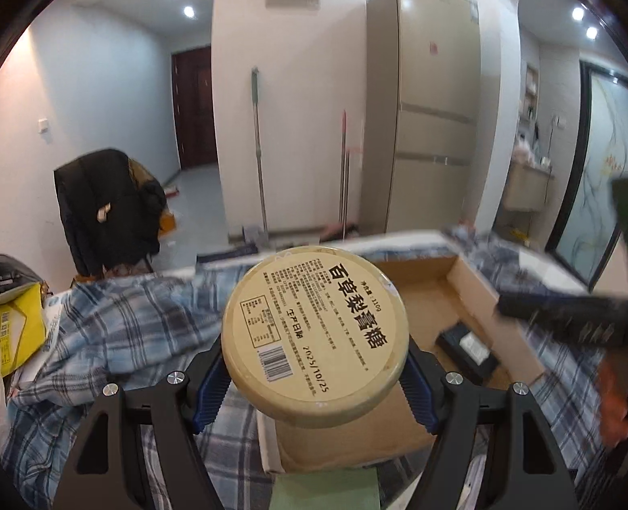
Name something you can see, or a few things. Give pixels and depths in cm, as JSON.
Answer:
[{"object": "round beige tin", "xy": [315, 333], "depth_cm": 7.9}, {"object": "mop", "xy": [258, 151], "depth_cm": 141.4}]

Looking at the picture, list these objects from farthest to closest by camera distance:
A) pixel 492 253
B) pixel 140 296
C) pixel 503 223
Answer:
pixel 503 223 → pixel 492 253 → pixel 140 296

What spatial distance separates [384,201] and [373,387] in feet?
4.50

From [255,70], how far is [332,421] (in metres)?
1.62

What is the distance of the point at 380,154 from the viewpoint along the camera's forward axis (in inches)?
50.53

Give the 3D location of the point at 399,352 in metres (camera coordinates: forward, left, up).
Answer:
(0.073, -0.028, -0.032)

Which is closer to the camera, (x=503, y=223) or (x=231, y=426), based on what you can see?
(x=231, y=426)

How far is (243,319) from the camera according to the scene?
82 mm

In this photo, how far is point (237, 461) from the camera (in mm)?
128

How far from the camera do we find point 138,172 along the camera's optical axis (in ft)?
3.31

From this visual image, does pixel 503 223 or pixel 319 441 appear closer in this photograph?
pixel 319 441

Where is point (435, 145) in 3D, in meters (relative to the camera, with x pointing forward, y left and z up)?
(1.093, -0.632, 0.574)

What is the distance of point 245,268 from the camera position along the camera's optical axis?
0.31 metres

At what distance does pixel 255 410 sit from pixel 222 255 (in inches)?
61.69

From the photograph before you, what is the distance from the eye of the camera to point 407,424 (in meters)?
0.15

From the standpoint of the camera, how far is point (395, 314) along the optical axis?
0.271ft

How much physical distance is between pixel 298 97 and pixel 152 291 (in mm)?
1457

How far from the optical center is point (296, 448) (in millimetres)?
138
